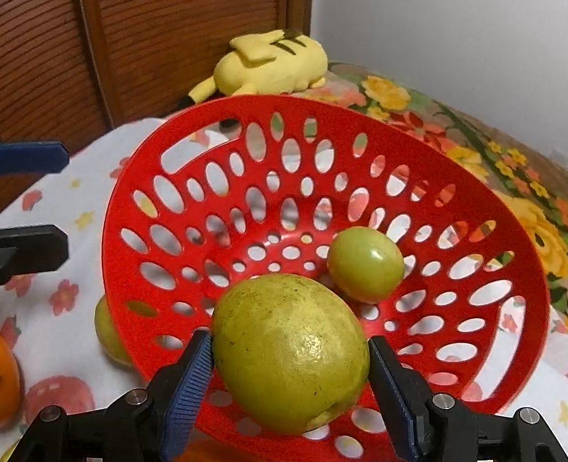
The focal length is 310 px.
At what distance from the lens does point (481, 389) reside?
0.177m

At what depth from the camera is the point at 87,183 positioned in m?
0.312

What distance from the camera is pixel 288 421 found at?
0.088 metres

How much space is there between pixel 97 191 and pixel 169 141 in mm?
170

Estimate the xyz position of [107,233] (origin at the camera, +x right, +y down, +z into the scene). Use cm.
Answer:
(-9.1, 0.0, 14.3)

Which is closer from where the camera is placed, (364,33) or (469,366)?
(469,366)

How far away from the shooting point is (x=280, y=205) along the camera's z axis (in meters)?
0.261

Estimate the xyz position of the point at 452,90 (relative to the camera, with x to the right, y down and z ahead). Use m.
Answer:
(1.016, -0.878, 1.569)

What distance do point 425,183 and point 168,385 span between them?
21.9cm

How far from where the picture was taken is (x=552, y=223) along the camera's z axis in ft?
2.224

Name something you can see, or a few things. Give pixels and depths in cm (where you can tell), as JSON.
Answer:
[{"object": "large yellow-green fruit", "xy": [293, 351], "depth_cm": 9.1}, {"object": "small green fruit", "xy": [366, 263], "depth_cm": 19.4}, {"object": "red perforated basket", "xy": [136, 204]}]

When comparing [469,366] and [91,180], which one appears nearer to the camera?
[469,366]

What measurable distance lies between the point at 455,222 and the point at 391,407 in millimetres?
167

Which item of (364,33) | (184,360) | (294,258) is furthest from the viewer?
(364,33)

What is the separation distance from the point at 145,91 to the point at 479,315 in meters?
0.897

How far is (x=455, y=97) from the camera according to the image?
5.192ft

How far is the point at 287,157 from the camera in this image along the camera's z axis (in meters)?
0.258

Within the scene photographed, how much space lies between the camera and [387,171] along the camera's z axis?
0.237 m
